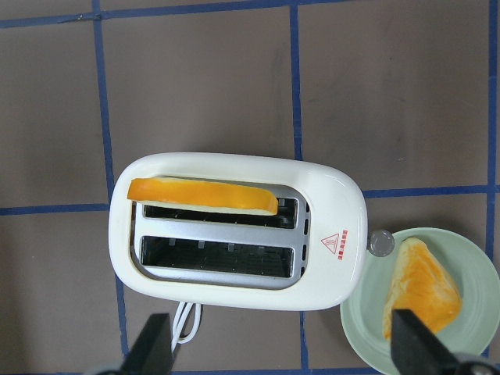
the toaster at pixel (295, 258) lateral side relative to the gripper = Right
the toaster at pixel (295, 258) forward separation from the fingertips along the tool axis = 0.149 metres
